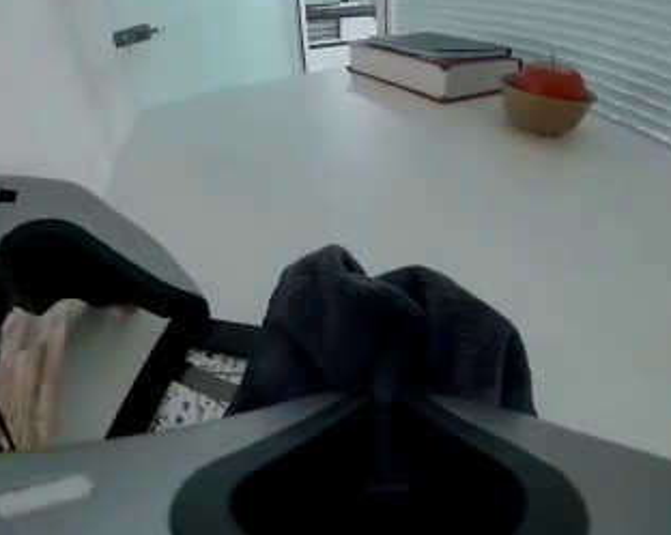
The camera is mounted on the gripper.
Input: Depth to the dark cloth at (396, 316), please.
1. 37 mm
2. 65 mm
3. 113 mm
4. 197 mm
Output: 3
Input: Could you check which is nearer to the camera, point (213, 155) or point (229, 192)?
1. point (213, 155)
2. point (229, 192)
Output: 2
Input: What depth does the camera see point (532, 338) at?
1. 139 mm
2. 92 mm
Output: 1
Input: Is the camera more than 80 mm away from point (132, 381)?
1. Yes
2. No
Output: 1
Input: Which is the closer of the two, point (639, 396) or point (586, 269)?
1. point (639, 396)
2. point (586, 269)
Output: 1
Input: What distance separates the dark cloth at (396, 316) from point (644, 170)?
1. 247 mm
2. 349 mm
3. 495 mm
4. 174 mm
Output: 2
